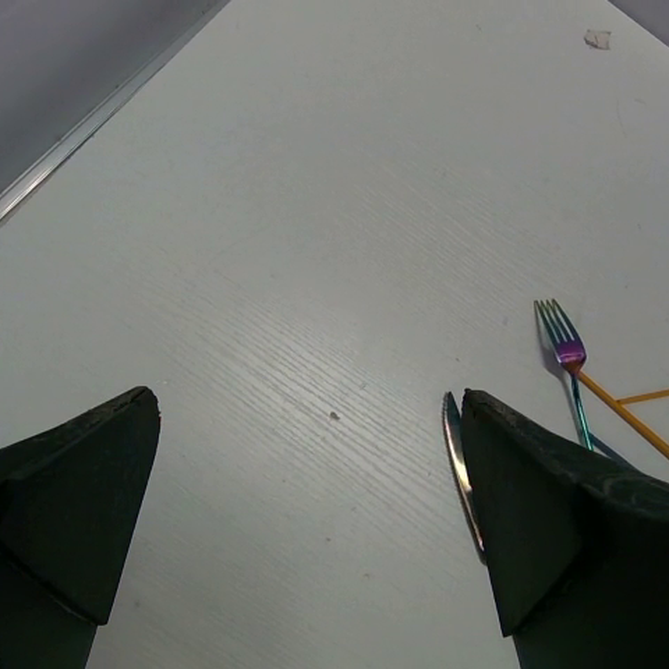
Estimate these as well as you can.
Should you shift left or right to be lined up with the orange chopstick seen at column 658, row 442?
Right, judging by the image.
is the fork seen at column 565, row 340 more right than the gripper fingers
yes
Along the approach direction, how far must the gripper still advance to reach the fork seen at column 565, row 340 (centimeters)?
17.9 cm in the pointing direction.
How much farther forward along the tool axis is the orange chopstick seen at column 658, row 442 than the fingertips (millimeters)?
123 mm forward.
